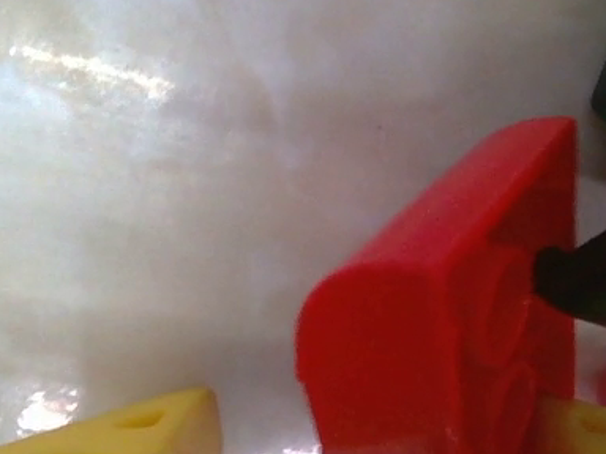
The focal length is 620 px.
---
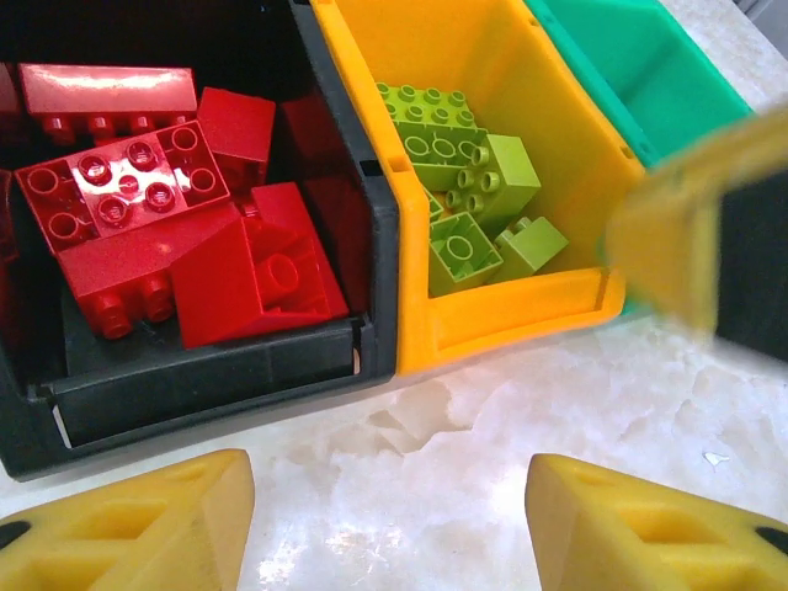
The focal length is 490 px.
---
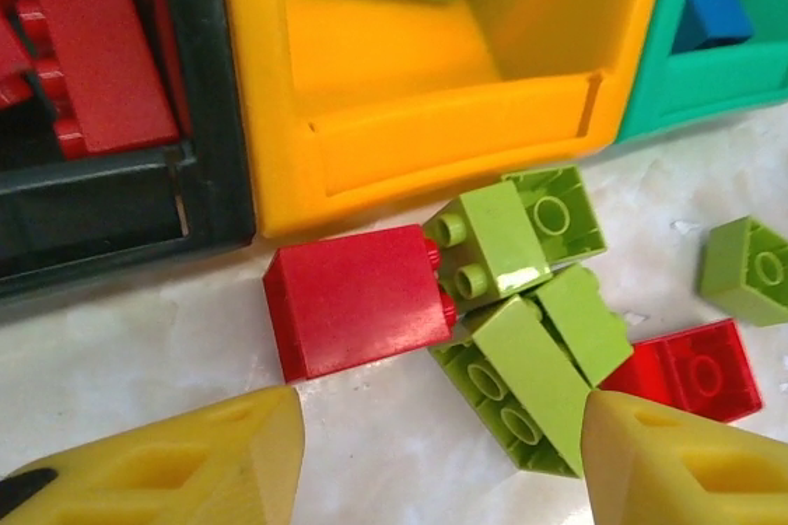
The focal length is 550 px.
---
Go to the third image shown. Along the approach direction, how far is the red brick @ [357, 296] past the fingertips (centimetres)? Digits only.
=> 4.4
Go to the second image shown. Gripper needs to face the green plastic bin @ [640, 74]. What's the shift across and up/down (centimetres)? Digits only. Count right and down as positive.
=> (16.4, -6.7)
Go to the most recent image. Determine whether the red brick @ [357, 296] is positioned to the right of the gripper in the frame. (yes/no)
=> no
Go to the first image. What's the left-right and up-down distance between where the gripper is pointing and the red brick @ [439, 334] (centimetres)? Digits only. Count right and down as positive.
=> (0.6, -3.4)
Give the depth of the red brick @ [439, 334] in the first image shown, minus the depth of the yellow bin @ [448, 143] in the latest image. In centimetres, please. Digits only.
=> -8.8
